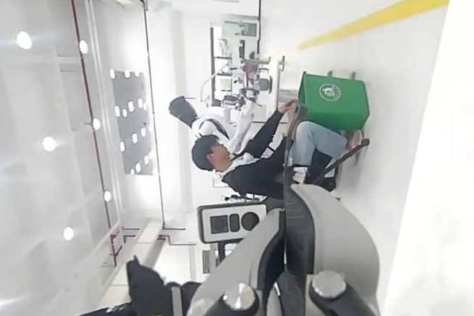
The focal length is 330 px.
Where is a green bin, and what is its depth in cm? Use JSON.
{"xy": [337, 103], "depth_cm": 223.1}
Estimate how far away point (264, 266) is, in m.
0.101
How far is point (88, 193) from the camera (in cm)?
652.1
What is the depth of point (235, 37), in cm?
682.0
